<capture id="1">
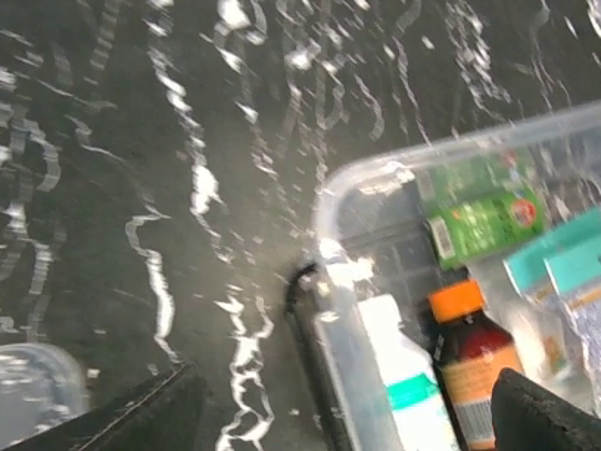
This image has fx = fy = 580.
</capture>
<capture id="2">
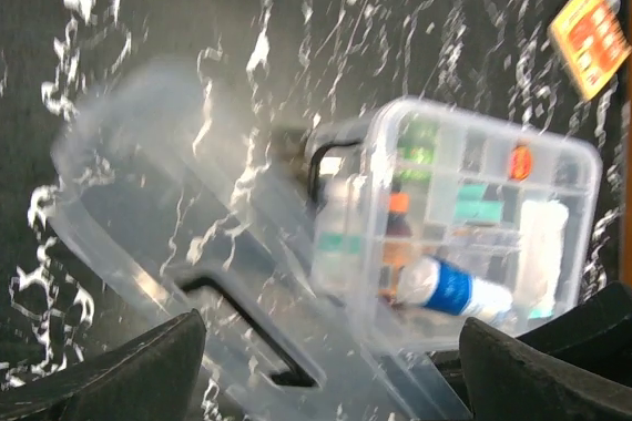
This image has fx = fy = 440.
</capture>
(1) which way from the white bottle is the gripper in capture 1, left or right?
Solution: Left.
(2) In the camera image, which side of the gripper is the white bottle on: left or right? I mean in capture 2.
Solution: Right.
